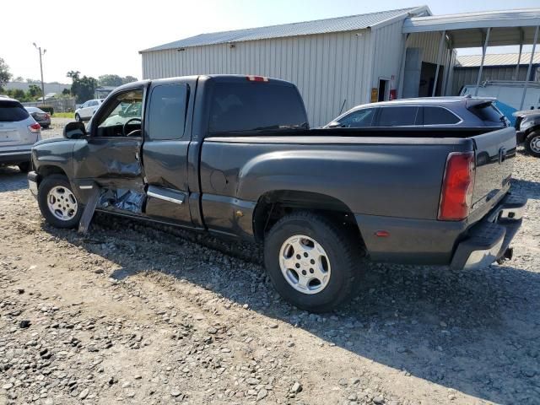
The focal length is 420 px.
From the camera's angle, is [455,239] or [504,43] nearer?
[455,239]

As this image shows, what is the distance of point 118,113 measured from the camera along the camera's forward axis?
4988 mm

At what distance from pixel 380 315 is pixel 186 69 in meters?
17.1

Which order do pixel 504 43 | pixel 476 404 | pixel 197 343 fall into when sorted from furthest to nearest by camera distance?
pixel 504 43 > pixel 197 343 > pixel 476 404

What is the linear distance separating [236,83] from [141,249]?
2189mm

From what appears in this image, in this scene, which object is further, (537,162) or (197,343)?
(537,162)

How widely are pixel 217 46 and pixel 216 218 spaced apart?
14.6 meters

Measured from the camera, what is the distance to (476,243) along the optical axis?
110 inches

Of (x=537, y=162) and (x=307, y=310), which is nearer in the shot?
(x=307, y=310)

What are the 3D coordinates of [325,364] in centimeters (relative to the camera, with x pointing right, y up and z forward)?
(37, -109, 281)

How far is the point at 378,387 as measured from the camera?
2580 millimetres

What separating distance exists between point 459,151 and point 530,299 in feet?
6.35

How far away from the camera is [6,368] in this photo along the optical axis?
2756 mm

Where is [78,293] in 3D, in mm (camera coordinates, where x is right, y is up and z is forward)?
(-1745, -824, 3809)

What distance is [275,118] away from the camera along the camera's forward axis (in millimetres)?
4562

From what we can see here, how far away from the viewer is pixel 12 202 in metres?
7.06

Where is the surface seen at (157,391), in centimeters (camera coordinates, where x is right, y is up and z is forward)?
(-69, -115, 256)

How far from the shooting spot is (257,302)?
12.0ft

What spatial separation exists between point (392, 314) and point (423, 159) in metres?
1.43

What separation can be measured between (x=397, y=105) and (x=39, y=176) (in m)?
6.01

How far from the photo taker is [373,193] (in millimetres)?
2871

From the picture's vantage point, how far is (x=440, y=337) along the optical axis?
3121 millimetres

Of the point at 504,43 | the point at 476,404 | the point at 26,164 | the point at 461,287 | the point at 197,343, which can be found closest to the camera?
the point at 476,404
